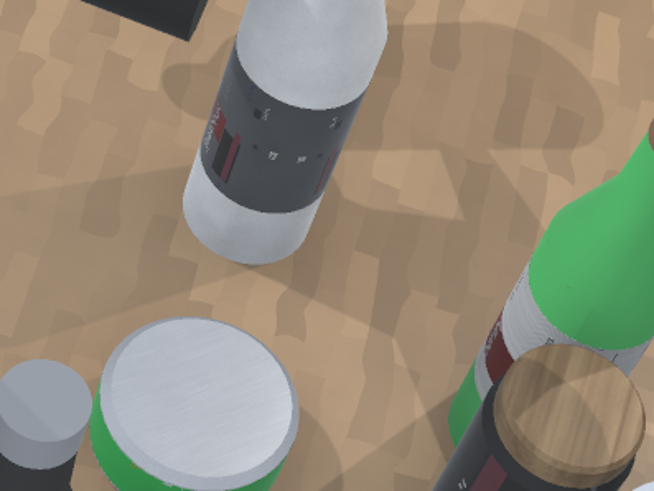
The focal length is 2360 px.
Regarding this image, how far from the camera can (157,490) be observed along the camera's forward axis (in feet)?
3.18

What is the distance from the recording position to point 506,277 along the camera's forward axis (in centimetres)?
110.7

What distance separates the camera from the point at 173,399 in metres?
0.98

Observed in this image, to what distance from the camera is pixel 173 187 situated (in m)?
1.09

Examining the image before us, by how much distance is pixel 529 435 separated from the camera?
0.91 m

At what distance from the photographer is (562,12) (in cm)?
121.7

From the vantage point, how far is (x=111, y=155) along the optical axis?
109.1 centimetres

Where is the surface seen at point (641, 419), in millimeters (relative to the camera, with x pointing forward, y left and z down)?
(930, -124, 68)

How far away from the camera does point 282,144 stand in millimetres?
1004

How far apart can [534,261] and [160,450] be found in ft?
0.56

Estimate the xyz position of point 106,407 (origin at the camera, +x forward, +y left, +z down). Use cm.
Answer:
(97.4, 9.1, 6.7)

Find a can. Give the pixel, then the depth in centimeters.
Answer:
(193,419), 97.8 centimeters
